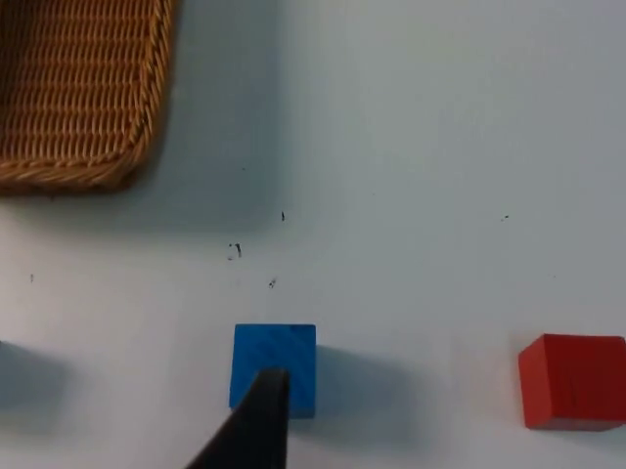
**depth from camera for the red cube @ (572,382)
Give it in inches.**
13.4 inches

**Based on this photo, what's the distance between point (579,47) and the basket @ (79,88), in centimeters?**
41.8 centimeters

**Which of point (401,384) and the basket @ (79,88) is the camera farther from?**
the basket @ (79,88)

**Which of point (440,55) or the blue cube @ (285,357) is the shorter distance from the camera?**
the blue cube @ (285,357)

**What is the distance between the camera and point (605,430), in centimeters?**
36.8 centimeters

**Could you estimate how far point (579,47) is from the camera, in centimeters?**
51.2 centimeters

